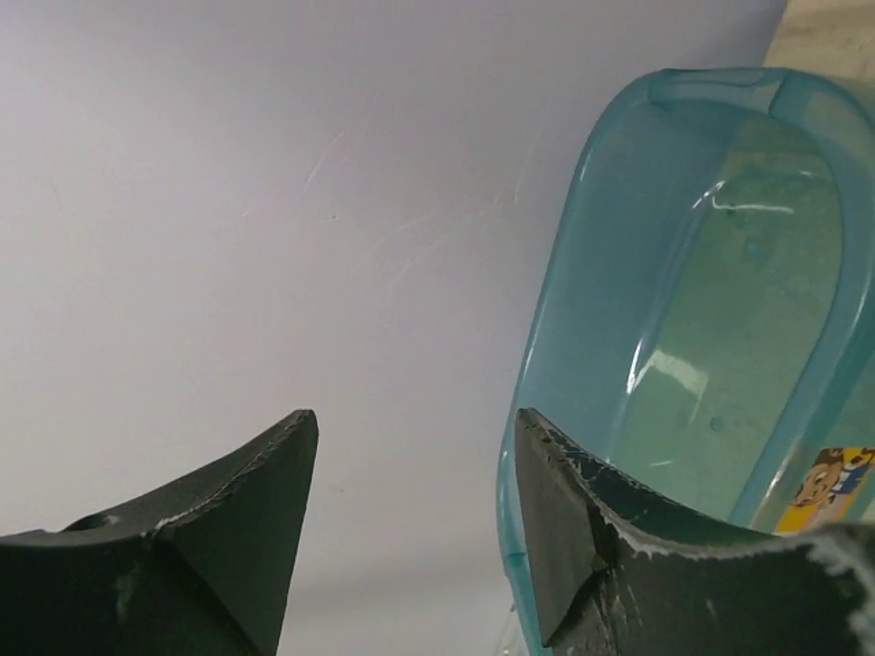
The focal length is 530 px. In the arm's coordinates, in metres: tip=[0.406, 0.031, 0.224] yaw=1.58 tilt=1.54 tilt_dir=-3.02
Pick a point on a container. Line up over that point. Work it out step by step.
Container: at (697, 302)
Going straight down, the gripper lands: right of the image
Gap right in the image ≈ -0.087 m
Gap up in the image ≈ 0.150 m
Image right, in the arm's axes = (cos(yaw), sin(yaw)) = (cos(1.58), sin(1.58)) = (-0.009, 1.000)
Image up, in the arm's axes = (-sin(yaw), cos(yaw)) = (-1.000, -0.009)
Move = gap right × image right + gap up × image up = -0.087 × (-0.009, 1.000) + 0.150 × (-1.000, -0.009) = (-0.149, -0.088) m
New position = tip + move = (0.406, 0.031) + (-0.149, -0.088) = (0.257, -0.057) m
Distance to move = √((-0.149)² + (-0.088)²) = 0.173 m
Already lined up (within 0.02 m)? 0.173 ≥ 0.02, so no
